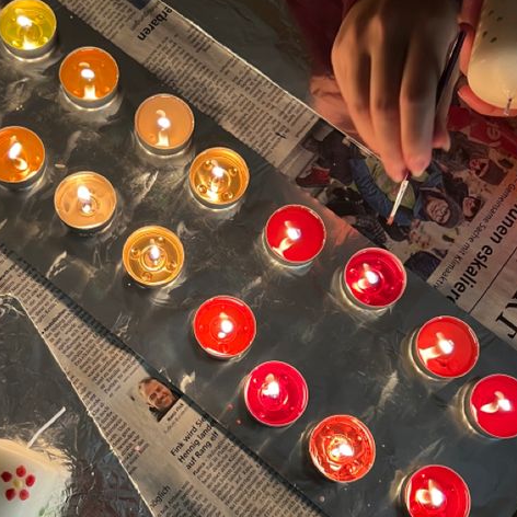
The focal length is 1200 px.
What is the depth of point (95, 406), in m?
0.74
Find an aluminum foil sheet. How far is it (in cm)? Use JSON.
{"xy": [210, 270], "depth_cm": 76.4}
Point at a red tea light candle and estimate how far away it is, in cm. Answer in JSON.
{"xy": [225, 326], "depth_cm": 75.3}
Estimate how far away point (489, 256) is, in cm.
77.8
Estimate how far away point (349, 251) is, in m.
0.77
